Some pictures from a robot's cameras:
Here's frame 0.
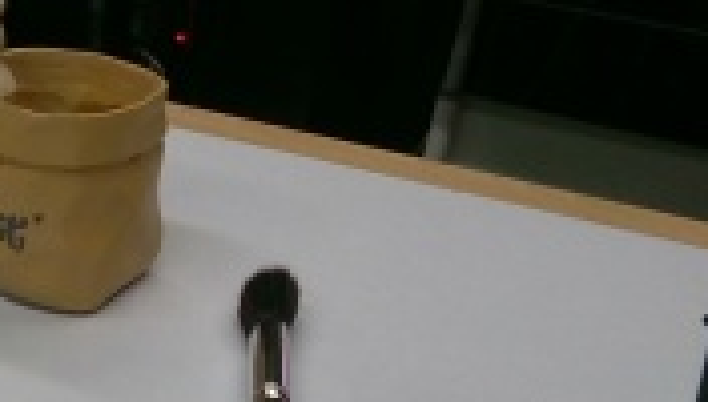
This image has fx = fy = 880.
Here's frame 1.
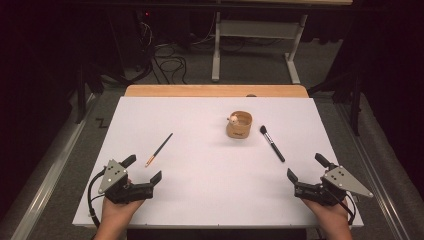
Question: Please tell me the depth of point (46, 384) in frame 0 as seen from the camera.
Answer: 26.5 centimeters

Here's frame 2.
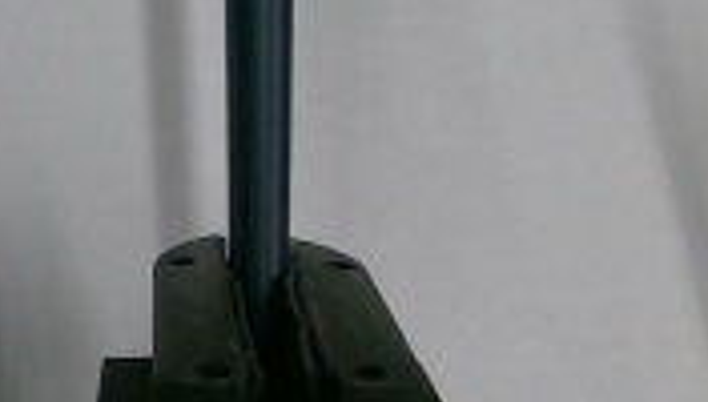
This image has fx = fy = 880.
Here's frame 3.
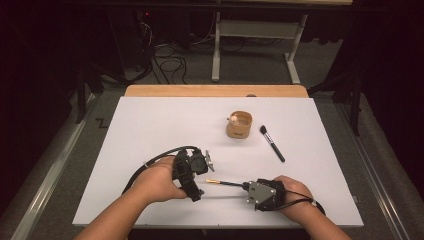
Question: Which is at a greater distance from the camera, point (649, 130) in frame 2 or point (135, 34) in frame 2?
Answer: point (649, 130) in frame 2

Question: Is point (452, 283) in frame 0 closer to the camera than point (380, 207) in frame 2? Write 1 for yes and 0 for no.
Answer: 0

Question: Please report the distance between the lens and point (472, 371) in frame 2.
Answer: 16.7 centimeters

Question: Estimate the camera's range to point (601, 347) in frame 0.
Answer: 34.7 centimeters

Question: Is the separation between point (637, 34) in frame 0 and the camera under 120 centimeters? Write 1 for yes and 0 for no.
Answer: 0

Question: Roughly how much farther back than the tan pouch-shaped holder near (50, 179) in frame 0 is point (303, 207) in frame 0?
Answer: 14.7 centimeters

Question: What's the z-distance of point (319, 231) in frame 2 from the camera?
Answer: 15.2 centimeters

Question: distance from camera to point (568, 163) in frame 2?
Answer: 20.7 centimeters

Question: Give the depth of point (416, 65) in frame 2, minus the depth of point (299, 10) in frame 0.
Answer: -163.9 centimeters

